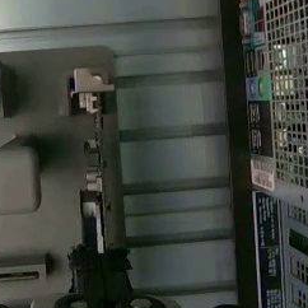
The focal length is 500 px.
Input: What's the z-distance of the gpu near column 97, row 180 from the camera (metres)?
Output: I'd estimate 0.290 m.
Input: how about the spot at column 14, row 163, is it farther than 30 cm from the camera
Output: no
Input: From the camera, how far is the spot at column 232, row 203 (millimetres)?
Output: Maybe 378 mm.
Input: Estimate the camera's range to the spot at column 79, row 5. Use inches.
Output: Around 14.1 in.
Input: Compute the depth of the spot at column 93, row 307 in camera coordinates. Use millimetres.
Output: About 110 mm from the camera.
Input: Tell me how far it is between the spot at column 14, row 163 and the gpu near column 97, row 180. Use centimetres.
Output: The distance is about 7.7 cm.
